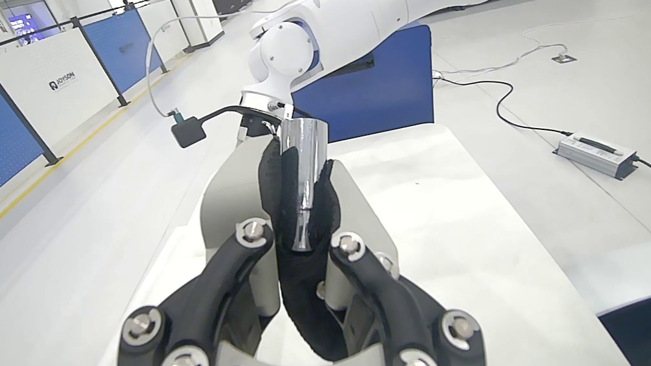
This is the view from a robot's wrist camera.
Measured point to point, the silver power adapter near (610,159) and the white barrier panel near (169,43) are 612.7 cm apart.
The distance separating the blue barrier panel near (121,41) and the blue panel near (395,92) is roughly 476.7 cm.
